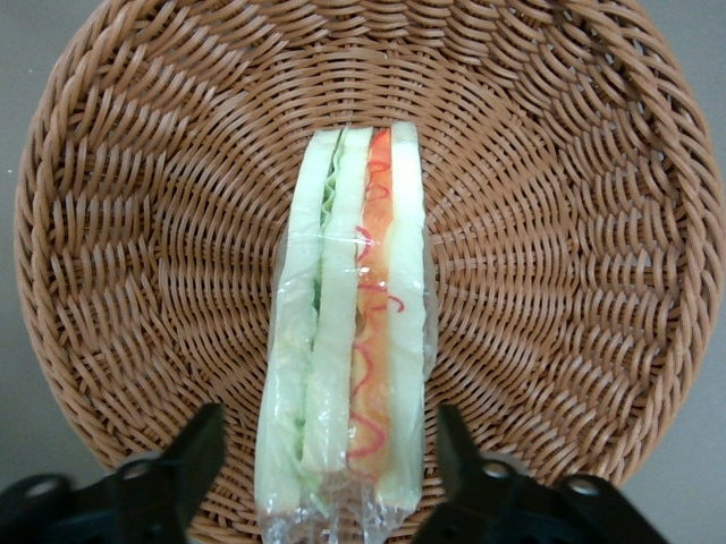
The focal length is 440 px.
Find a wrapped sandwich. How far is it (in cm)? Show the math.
Pixel: (346, 340)
Endpoints: (271, 326), (435, 343)
Size in pixels = √((435 - 271)² + (343 - 326)²) = 165 px
Actual size ≈ 5.4 cm
Distance = focal length · actual size / size in pixels = 440 · 5.4 / 165 = 14.4 cm
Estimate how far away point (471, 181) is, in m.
0.21
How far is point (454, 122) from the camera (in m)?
0.21
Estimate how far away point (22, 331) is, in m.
0.25
